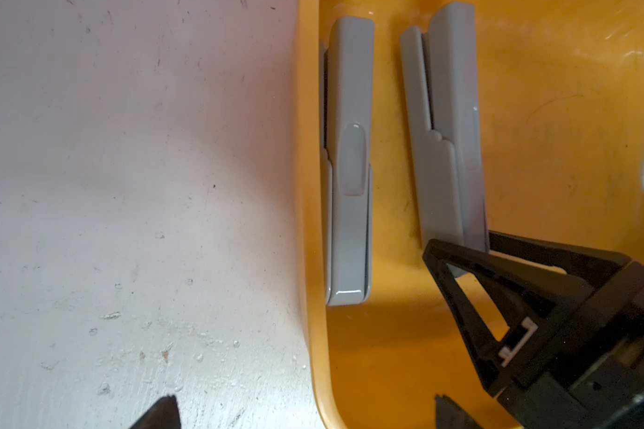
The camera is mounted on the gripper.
Q1. Measured horizontally, which side edge of the photo is a longer distance from the shallow yellow plastic tray at [579, 109]: left or right?
A1. Left

Q2. To slide the shallow yellow plastic tray at [579, 109] away from the centre of the photo, which side of it should I push, right or left?
A2. Left

Q3. Suppose the slim grey bar-shaped plier at [449, 124] stays put and the gripper edges left from the camera's view. Does the gap between them shrink?
A3. No

